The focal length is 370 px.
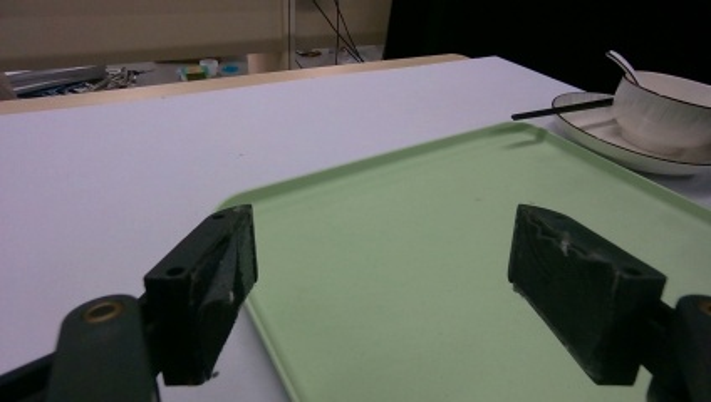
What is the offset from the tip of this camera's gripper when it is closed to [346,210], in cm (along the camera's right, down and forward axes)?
(-1.7, 0.0, 17.7)

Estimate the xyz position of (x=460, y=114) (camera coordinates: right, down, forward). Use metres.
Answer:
(0.136, -0.112, 0.472)

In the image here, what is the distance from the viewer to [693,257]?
0.926 feet

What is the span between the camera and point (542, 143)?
0.413 m

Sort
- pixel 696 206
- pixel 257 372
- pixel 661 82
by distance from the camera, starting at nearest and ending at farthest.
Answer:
pixel 257 372 → pixel 696 206 → pixel 661 82

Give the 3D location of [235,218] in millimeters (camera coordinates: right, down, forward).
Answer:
(-29, 4, 89)

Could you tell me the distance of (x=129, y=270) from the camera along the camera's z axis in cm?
22.5

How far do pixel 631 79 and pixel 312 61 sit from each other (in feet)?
5.933

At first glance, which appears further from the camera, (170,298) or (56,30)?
(56,30)

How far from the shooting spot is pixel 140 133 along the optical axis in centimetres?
35.3

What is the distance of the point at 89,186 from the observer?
0.283 m

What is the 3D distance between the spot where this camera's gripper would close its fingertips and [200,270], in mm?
59

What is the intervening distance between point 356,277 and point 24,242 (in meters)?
0.216

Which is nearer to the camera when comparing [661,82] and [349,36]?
[661,82]

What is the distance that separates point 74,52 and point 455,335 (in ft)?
5.896

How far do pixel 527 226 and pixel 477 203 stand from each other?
9.09 inches

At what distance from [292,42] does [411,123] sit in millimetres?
1622

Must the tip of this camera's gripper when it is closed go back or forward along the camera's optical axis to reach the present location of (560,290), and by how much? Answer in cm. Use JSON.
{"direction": "back", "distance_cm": 3.2}

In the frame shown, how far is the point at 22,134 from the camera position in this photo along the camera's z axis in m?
0.331

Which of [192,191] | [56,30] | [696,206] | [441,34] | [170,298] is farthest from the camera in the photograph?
[441,34]

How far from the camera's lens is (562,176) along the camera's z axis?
0.362 meters

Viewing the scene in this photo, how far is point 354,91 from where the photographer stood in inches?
19.52

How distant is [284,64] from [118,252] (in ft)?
6.059

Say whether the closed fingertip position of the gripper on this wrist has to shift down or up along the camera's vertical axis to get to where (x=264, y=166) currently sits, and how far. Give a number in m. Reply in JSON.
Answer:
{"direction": "up", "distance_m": 0.039}

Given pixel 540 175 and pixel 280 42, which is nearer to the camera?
pixel 540 175

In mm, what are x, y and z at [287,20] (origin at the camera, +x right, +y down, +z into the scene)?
(-334, -886, 1779)

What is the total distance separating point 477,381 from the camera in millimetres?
191
